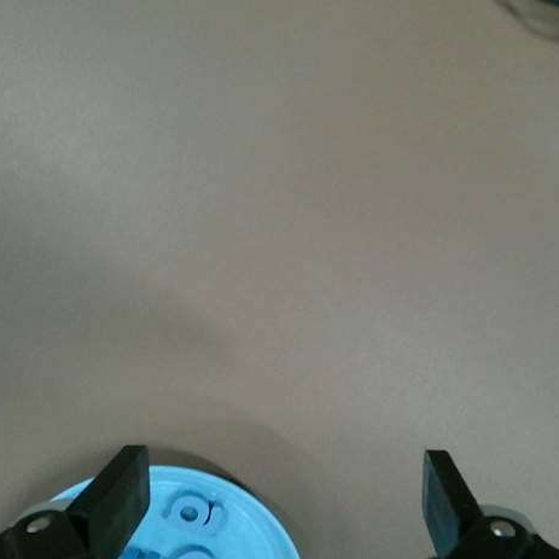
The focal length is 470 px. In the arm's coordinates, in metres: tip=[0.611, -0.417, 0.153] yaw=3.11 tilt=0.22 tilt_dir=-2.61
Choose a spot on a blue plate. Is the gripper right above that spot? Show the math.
Blue plate: pixel (251, 542)
Going straight down, the gripper lands at: (259, 394)
Error right in the image ~ -0.007 m
Error up in the image ~ -0.097 m
Image right, in the arm's axes = (cos(yaw), sin(yaw)) = (cos(3.11), sin(3.11)) = (-1.000, 0.032)
Image up, in the arm's axes = (-sin(yaw), cos(yaw)) = (-0.032, -1.000)
Move = error right * image right + error up * image up = -0.007 * (-1.000, 0.032) + (-0.097) * (-0.032, -1.000) = (0.010, 0.097) m
New position = tip + move = (0.611, -0.417) + (0.010, 0.097) = (0.621, -0.320) m
Length of the move = sqrt(0.010**2 + 0.097**2) = 0.098 m
Lined up (within 0.02 m)? 0.098 >= 0.02, so no
